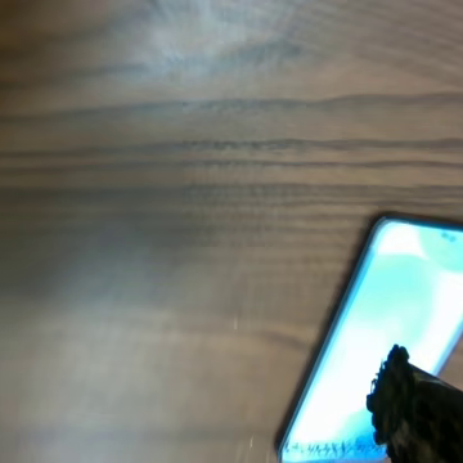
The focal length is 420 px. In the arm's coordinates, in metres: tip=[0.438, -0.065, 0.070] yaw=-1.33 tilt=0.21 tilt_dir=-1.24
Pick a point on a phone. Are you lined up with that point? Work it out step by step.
Phone: at (432, 259)
Spot straight below the gripper: (140, 231)
Offset right in the image ≈ 0.133 m
Offset up in the image ≈ -0.020 m
Image right, in the arm's axes = (cos(yaw), sin(yaw)) = (cos(-1.33), sin(-1.33)) = (0.238, -0.971)
Image up, in the arm's axes = (-sin(yaw), cos(yaw)) = (0.971, 0.238)
Move = offset right * image right + offset up * image up = 0.133 * (0.238, -0.971) + (-0.020) * (0.971, 0.238) = (0.012, -0.134) m
New position = tip + move = (0.438, -0.065) + (0.012, -0.134) = (0.450, -0.199) m
Distance to move = sqrt(0.012^2 + (-0.134)^2) = 0.135 m
Lined up (within 0.02 m)? 0.135 >= 0.02, so no
